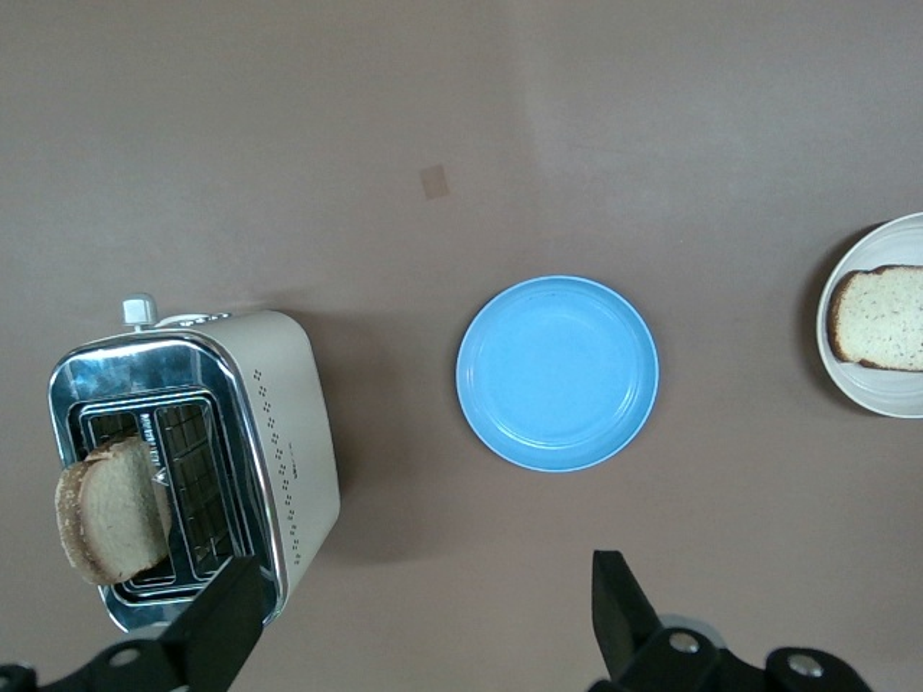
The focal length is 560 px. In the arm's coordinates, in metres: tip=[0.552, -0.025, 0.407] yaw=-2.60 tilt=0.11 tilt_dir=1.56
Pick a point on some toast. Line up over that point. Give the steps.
Toast: at (108, 508)
Spot straight below the gripper: (479, 340)
Gap right in the image ≈ -0.259 m
Gap up in the image ≈ -0.088 m
Image right, in the arm's axes = (cos(yaw), sin(yaw)) = (cos(-2.60), sin(-2.60)) = (-0.857, -0.516)
Image up, in the arm's axes = (-sin(yaw), cos(yaw)) = (0.516, -0.857)
Move = gap right * image right + gap up * image up = -0.259 * (-0.857, -0.516) + (-0.088) * (0.516, -0.857) = (0.177, 0.209) m
New position = tip + move = (0.552, -0.025) + (0.177, 0.209) = (0.729, 0.184) m
Length of the move = sqrt(0.177^2 + 0.209^2) = 0.274 m
Lined up before moving (within 0.02 m)? 0.274 >= 0.02, so no
